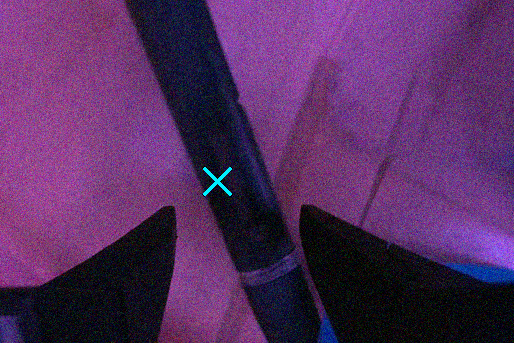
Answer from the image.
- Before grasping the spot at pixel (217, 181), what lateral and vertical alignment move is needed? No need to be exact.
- 1 centimeter left, then 1 centimeter up
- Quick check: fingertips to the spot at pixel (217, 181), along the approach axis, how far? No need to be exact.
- 2 centimeters
